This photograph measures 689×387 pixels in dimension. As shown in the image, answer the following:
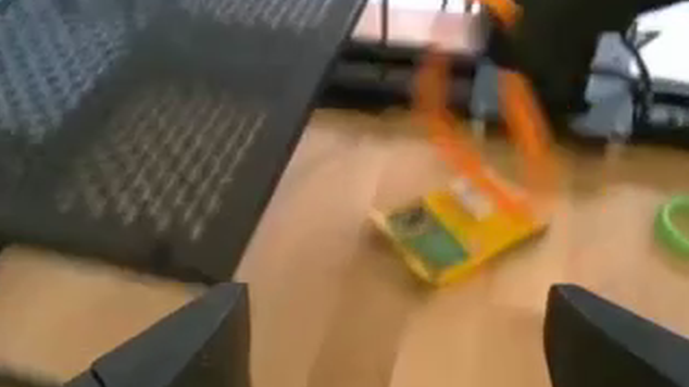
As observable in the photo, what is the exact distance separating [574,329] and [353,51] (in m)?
0.574

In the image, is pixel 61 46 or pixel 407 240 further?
pixel 407 240

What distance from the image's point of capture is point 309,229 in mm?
508

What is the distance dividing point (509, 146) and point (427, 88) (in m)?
0.091

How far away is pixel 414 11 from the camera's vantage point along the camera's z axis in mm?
713

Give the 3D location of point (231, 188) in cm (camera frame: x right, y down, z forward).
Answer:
(-5.1, -0.2, 31.6)

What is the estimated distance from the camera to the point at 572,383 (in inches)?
3.74

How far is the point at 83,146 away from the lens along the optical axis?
0.339 m

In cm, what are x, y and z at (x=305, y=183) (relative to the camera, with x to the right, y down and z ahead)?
(-3.1, -0.8, 54.4)

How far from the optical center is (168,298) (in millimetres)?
463

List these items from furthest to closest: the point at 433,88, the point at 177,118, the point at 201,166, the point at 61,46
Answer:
the point at 433,88 > the point at 61,46 > the point at 177,118 > the point at 201,166

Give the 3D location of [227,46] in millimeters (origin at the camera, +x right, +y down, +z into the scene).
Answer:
(-68, -84, 403)

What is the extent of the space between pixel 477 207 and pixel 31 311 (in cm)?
31.2

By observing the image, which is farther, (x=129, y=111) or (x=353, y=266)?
(x=353, y=266)

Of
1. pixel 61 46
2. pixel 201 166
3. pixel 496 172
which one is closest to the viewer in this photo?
pixel 201 166

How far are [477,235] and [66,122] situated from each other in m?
0.277

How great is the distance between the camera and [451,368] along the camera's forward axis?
0.422 m

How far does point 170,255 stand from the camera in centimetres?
28.6

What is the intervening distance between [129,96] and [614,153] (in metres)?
0.383

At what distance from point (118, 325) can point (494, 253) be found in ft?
0.829

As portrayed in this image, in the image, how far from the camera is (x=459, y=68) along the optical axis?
24.94 inches

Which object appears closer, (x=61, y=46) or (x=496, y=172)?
(x=61, y=46)

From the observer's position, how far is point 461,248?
480mm
